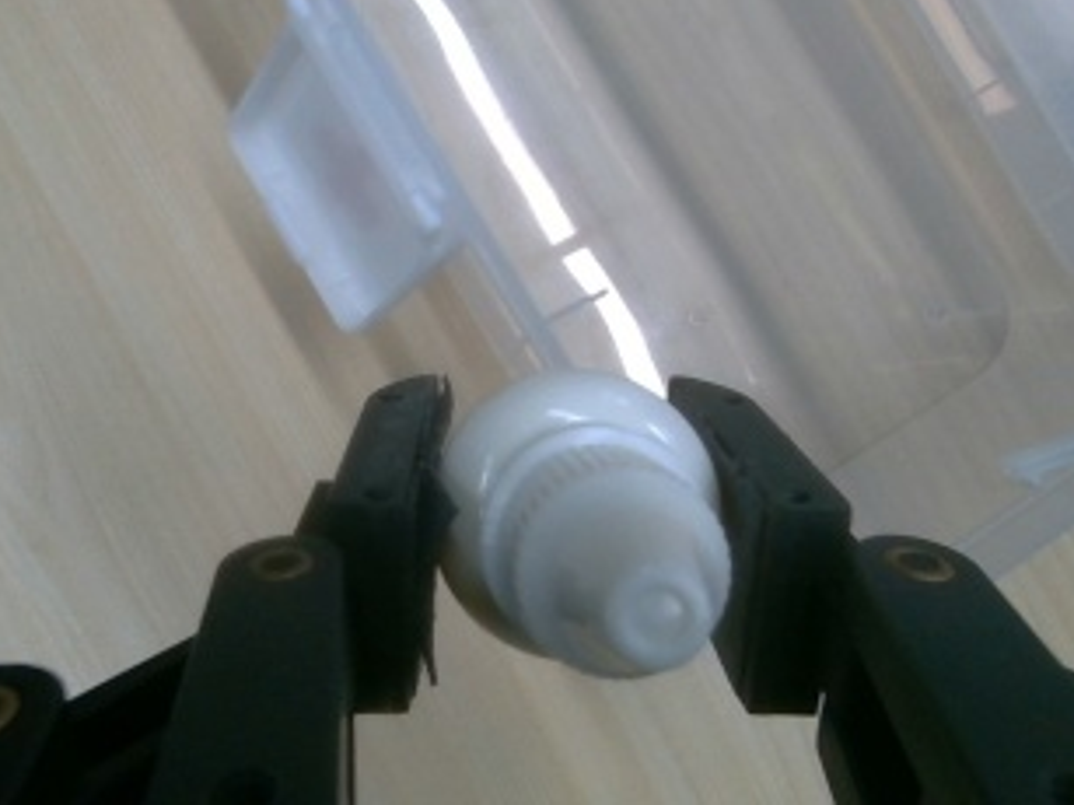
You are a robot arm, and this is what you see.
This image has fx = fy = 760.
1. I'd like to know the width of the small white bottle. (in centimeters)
around 2.8 centimeters
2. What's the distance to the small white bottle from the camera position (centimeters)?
around 6.9 centimeters
